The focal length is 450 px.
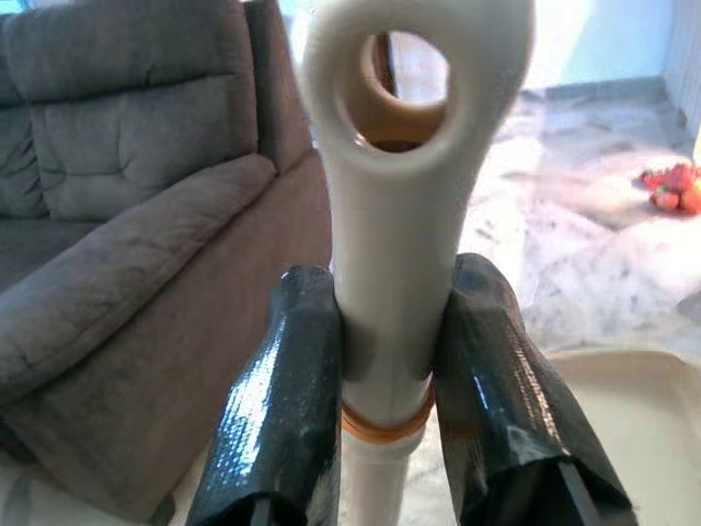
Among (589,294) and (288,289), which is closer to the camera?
(288,289)

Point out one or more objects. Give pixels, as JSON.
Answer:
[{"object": "cream handle", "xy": [409, 166]}]

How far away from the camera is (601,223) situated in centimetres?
142.5

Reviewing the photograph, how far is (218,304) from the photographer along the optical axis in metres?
0.88

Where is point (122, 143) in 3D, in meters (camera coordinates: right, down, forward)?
(-0.530, -0.267, 1.019)

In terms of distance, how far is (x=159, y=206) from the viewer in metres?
0.85

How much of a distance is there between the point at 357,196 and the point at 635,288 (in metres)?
1.32

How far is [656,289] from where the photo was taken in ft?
3.74

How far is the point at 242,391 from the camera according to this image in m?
0.06

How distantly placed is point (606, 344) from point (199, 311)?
898 mm

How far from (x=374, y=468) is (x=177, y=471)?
2.941ft

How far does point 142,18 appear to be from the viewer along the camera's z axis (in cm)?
89.7

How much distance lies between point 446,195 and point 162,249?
819 mm

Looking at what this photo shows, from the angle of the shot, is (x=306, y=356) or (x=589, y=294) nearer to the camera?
(x=306, y=356)

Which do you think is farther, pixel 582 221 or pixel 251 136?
pixel 582 221

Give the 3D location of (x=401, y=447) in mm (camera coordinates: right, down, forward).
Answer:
(11, 45, 106)

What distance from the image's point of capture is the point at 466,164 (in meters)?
0.06

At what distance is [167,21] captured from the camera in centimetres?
88.8
